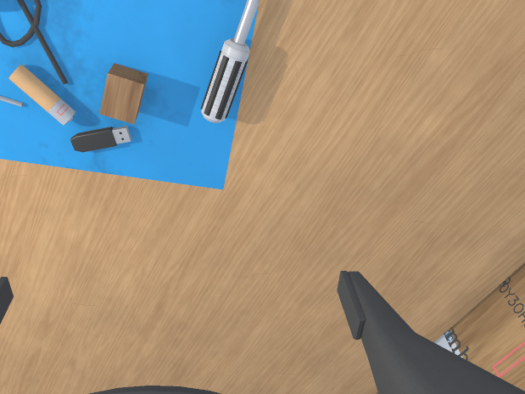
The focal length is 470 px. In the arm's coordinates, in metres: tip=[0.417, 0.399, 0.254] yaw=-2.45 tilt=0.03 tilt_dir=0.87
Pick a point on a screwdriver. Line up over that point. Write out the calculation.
Screwdriver: at (228, 70)
Where the gripper would land: (203, 53)
Gap right in the picture ~ 0.018 m
Gap up in the picture ~ -0.006 m
Picture right, in the arm's axes = (cos(yaw), sin(yaw)) = (cos(-2.45), sin(-2.45)) = (-0.770, -0.638)
Picture up, in the arm's axes = (-sin(yaw), cos(yaw)) = (0.638, -0.770)
Move = gap right * picture right + gap up * picture up = 0.018 * (-0.770, -0.638) + (-0.006) * (0.638, -0.770) = (-0.018, -0.007) m
Goal = tip + move = (0.417, 0.399) + (-0.018, -0.007) = (0.399, 0.392) m
Length of the move = sqrt((-0.018)**2 + (-0.007)**2) = 0.019 m
Lined up already (within 0.02 m)? 0.019 < 0.02, so yes
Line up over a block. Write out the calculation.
Block: at (123, 93)
Where the gripper would land: (203, 53)
Gap right in the picture ~ -0.056 m
Gap up in the picture ~ -0.022 m
Picture right, in the arm's axes = (cos(yaw), sin(yaw)) = (cos(-2.45), sin(-2.45)) = (-0.770, -0.638)
Picture up, in the arm's axes = (-sin(yaw), cos(yaw)) = (0.638, -0.770)
Move = gap right * picture right + gap up * picture up = -0.056 * (-0.770, -0.638) + (-0.022) * (0.638, -0.770) = (0.029, 0.053) m
Goal = tip + move = (0.417, 0.399) + (0.029, 0.053) = (0.446, 0.452) m
Length of the move = sqrt(0.029**2 + 0.053**2) = 0.060 m
Lined up already (within 0.02 m)? 0.060 >= 0.02, so no
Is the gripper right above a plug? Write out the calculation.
Plug: at (100, 138)
Where the gripper would land: (203, 53)
Gap right in the picture ~ -0.082 m
Gap up in the picture ~ -0.065 m
Picture right, in the arm's axes = (cos(yaw), sin(yaw)) = (cos(-2.45), sin(-2.45)) = (-0.770, -0.638)
Picture up, in the arm's axes = (-sin(yaw), cos(yaw)) = (0.638, -0.770)
Move = gap right * picture right + gap up * picture up = -0.082 * (-0.770, -0.638) + (-0.065) * (0.638, -0.770) = (0.022, 0.102) m
Goal = tip + move = (0.417, 0.399) + (0.022, 0.102) = (0.439, 0.501) m
Length of the move = sqrt(0.022**2 + 0.102**2) = 0.104 m
Lined up (within 0.02 m)? 0.104 >= 0.02, so no
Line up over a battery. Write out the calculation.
Battery: at (41, 94)
Where the gripper would land: (203, 53)
Gap right in the picture ~ -0.118 m
Gap up in the picture ~ -0.027 m
Picture right, in the arm's axes = (cos(yaw), sin(yaw)) = (cos(-2.45), sin(-2.45)) = (-0.770, -0.638)
Picture up, in the arm's axes = (-sin(yaw), cos(yaw)) = (0.638, -0.770)
Move = gap right * picture right + gap up * picture up = -0.118 * (-0.770, -0.638) + (-0.027) * (0.638, -0.770) = (0.074, 0.096) m
Goal = tip + move = (0.417, 0.399) + (0.074, 0.096) = (0.491, 0.495) m
Length of the move = sqrt(0.074**2 + 0.096**2) = 0.121 m
Lined up already (within 0.02 m)? 0.121 >= 0.02, so no
